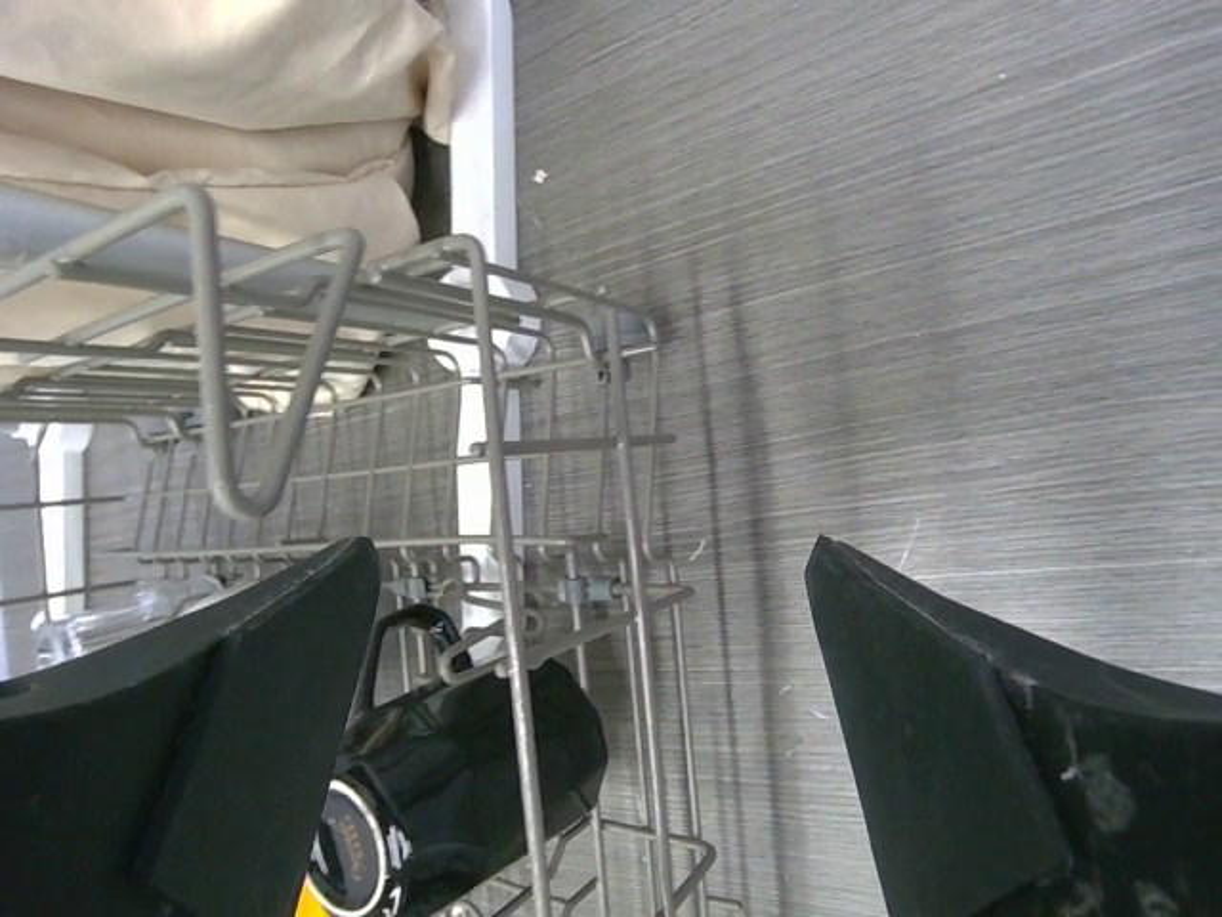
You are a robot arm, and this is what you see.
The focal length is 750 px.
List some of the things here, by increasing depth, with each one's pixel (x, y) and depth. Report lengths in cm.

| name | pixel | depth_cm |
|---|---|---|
| gray wire dish rack | [497, 436] | 20.3 |
| black mug | [422, 807] | 24.6 |
| beige cloth | [294, 115] | 30.1 |
| white plastic frame | [484, 197] | 38.8 |
| clear plastic bottle | [157, 602] | 44.7 |

